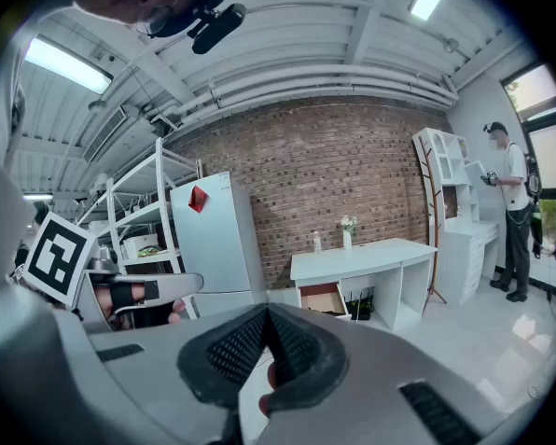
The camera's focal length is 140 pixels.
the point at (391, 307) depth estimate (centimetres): 90.3
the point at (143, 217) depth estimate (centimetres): 101.4
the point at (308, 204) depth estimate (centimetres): 143.2
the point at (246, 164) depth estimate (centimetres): 146.2
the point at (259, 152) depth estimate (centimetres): 144.6
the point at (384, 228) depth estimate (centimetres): 136.7
